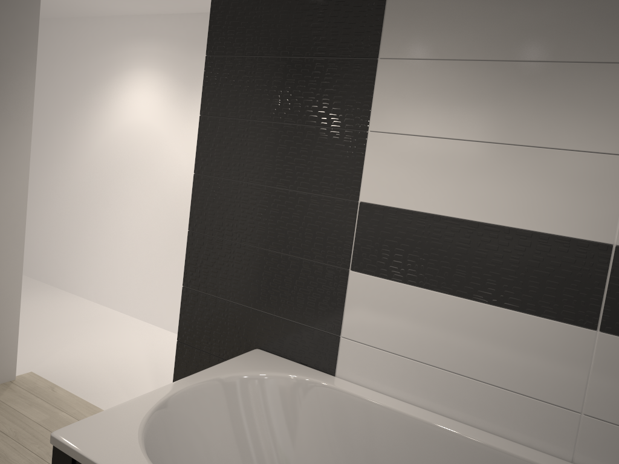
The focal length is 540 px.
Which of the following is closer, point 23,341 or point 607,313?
point 607,313

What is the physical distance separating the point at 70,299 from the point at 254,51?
137 inches

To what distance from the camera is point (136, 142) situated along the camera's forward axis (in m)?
4.51

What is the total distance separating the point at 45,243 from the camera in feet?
17.1

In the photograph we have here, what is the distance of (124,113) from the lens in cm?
457

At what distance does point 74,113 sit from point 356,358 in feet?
12.9

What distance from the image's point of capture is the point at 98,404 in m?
3.08

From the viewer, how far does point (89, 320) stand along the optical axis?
440cm

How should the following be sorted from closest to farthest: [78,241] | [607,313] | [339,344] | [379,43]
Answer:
1. [607,313]
2. [379,43]
3. [339,344]
4. [78,241]

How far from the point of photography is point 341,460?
2071mm

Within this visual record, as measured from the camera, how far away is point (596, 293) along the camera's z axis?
171 centimetres

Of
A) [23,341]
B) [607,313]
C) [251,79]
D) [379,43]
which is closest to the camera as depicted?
[607,313]

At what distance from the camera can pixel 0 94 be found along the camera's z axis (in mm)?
2891

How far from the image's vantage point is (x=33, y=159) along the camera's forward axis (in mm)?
5278

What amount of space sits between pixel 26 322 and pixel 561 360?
12.8 ft

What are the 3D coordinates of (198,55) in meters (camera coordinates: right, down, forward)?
(-0.85, -1.22, 4.12)

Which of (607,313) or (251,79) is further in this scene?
(251,79)

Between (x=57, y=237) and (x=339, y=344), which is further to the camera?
(x=57, y=237)

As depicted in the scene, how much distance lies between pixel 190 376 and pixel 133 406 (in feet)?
0.99

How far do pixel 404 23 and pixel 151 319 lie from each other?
3389 mm

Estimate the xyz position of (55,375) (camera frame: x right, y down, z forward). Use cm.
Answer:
(-160, 101, 337)

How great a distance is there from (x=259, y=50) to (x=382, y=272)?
1110mm

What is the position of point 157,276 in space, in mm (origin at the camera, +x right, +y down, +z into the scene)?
(-1257, 513, 4430)
